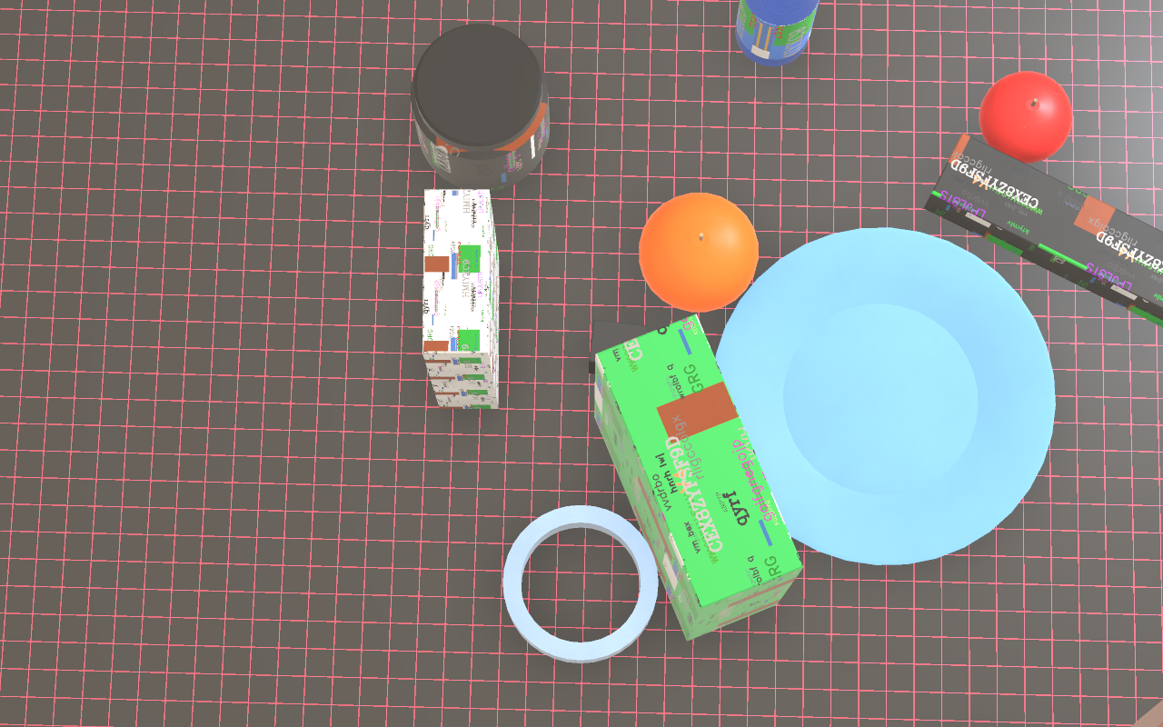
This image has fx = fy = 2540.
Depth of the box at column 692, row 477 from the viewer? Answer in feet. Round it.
About 5 ft.

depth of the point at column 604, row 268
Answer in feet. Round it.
About 5 ft.

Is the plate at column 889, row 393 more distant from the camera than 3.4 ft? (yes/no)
Yes.

